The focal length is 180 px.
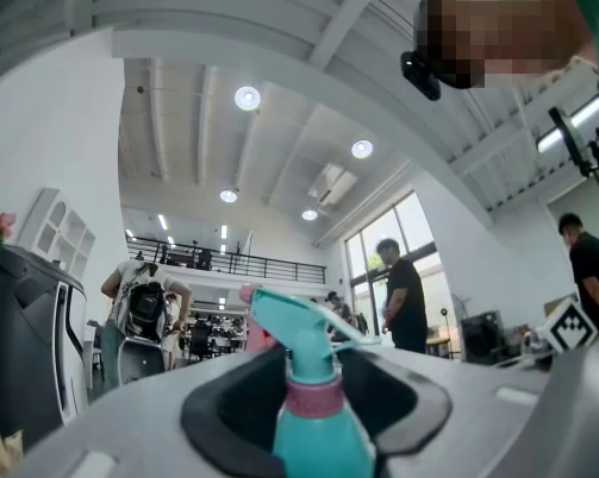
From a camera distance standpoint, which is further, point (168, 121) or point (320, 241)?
point (320, 241)

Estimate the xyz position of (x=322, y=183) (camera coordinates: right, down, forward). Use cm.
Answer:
(64.1, -160.0, 507.8)

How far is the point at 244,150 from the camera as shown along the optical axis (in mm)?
4954

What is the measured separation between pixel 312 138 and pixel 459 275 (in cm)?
486.1

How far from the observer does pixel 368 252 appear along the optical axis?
559.5cm

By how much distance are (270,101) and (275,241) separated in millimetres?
4604

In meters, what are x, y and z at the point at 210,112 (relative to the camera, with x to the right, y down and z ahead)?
(-2.438, -3.520, 4.196)

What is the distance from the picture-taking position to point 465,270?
2.60m

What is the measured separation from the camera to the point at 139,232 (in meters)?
6.04

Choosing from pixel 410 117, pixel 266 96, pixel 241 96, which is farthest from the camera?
pixel 266 96

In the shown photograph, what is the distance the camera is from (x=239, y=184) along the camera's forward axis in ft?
20.01

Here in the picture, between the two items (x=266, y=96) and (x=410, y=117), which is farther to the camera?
(x=266, y=96)

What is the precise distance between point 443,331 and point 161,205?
901.8cm

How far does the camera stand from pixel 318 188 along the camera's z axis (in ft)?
17.07

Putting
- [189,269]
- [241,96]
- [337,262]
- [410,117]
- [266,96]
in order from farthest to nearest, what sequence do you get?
[337,262] → [189,269] → [266,96] → [241,96] → [410,117]

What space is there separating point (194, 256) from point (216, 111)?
4.44 m

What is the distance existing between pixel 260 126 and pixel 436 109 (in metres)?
4.47

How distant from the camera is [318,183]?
523.5cm

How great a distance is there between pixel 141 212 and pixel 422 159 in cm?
833.2

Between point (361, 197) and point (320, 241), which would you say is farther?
point (320, 241)

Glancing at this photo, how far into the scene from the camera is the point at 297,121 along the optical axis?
173.75 inches

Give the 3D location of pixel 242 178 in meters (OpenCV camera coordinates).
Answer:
(-1.954, -2.083, 5.962)

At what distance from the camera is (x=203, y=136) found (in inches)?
179.66
